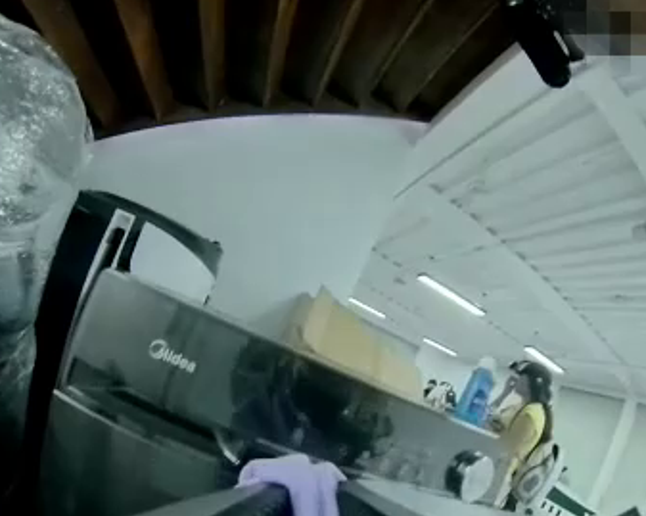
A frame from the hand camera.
What is the depth value of the point at <372, 91>? Reply in plain English.
Answer: Estimated at 1.72 meters.
Tell me if the point at <267, 179> is farther away than the point at <416, 223>. (Y/N)
Answer: N.
Can you tell if the point at <236, 252> is more than 0.9 meters away from the camera? (Y/N)
Answer: Y.
Relative to the camera, is the point at <146, 298> nearer than the point at <330, 162>? (Y/N)
Answer: Y.
The point at <461, 236> is less than 6 meters from camera, true? (Y/N)
Answer: Y.
How far from the point at <330, 162> is the point at <461, 236>? Reply in plain English.
Answer: About 1.77 meters apart.
If I drew a straight line from the point at <146, 298> to the point at <236, 252>, how long would it be? Reply in plain English.
Answer: Estimated: 1.19 meters.
